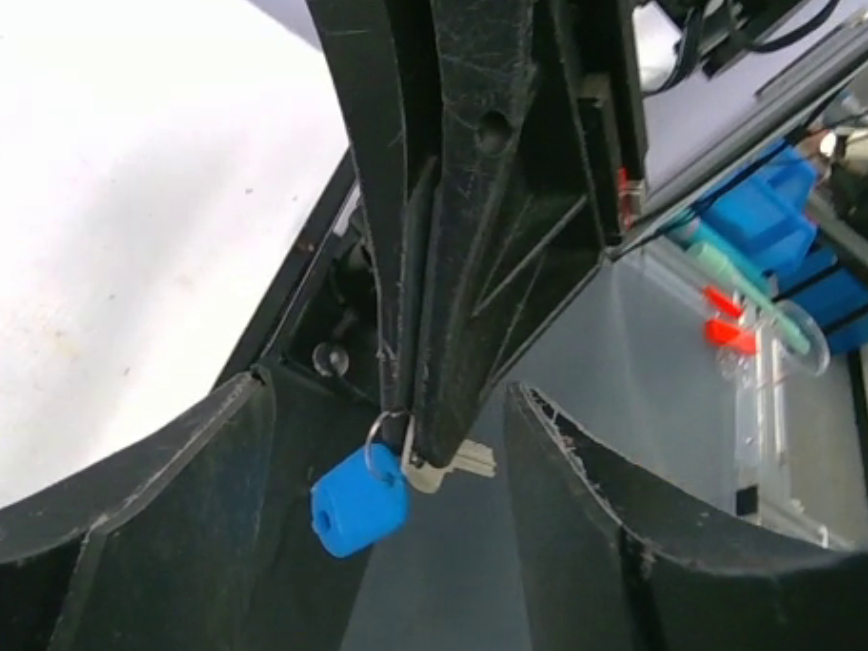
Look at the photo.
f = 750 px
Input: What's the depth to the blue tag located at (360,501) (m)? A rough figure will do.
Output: 0.18
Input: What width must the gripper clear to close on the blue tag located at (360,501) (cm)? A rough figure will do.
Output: 2
